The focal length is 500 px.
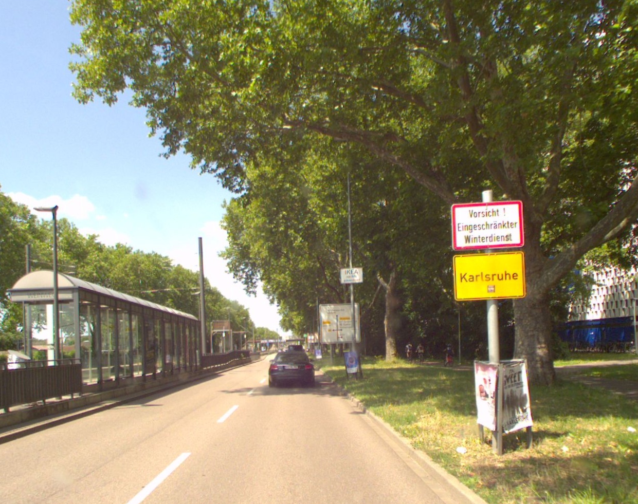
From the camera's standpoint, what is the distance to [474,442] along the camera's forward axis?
696 cm

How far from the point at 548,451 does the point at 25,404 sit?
31.2 ft

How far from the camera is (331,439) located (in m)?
8.25

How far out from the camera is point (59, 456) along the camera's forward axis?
6.95m

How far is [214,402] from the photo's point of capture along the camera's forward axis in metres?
14.7

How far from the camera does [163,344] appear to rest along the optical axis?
20.4m

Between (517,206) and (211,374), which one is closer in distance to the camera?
(517,206)

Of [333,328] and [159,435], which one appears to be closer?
[159,435]

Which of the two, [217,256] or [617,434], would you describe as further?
[217,256]

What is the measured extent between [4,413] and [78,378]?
10.8ft

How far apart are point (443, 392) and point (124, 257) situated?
6467 cm

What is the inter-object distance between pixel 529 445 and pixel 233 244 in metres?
42.7

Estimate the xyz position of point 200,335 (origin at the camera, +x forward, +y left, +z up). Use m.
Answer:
(28.63, 7.10, -4.84)

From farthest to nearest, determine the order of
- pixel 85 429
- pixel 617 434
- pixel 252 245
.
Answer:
pixel 252 245 > pixel 85 429 > pixel 617 434

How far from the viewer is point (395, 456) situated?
22.4ft

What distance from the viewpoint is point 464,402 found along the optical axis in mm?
11860

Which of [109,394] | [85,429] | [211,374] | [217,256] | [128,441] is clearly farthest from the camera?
[217,256]

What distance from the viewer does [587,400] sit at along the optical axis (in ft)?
38.3

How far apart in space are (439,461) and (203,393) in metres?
12.9

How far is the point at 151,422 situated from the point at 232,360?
105 ft

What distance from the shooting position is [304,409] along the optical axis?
12.7m

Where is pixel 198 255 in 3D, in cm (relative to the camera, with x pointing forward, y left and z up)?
(3322, 819, -30)

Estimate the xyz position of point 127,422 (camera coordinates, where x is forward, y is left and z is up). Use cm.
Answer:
(1046, 434, -373)
